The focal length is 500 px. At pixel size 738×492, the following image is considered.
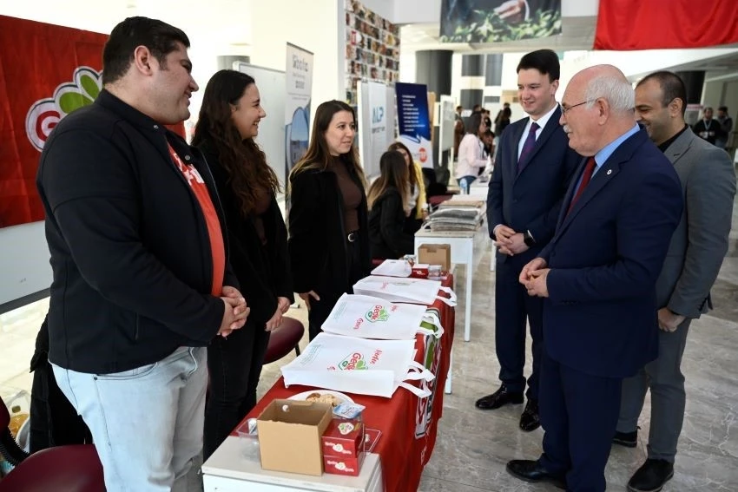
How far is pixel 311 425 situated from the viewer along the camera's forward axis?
39.0 inches

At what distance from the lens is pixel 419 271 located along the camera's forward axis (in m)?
2.21

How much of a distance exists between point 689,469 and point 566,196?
52.6 inches

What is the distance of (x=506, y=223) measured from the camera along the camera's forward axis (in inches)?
93.3

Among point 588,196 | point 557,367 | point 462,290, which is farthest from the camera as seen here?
point 462,290

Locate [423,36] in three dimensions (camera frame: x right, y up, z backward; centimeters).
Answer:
(91, 354, -838)

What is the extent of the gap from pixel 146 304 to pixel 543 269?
1.19 metres

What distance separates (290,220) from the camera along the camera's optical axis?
230 centimetres

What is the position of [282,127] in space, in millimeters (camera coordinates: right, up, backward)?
(-601, 827, -3457)

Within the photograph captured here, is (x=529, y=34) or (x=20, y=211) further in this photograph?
(x=529, y=34)

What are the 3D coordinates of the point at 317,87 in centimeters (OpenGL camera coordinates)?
(-48, 148, -464)

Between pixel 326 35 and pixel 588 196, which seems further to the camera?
pixel 326 35

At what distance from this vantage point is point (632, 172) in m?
1.38

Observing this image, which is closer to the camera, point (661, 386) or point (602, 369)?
point (602, 369)

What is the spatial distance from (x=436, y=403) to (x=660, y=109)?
1.36 m

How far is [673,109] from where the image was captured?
179cm

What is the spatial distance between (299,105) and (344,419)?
9.23ft

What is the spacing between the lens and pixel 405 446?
131cm

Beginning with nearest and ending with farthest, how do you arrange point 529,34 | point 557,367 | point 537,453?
point 557,367 < point 537,453 < point 529,34

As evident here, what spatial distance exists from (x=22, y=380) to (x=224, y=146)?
7.56 feet

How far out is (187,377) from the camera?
1.26 metres

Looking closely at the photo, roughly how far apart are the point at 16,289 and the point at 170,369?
1.15m

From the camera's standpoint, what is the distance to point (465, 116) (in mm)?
11641
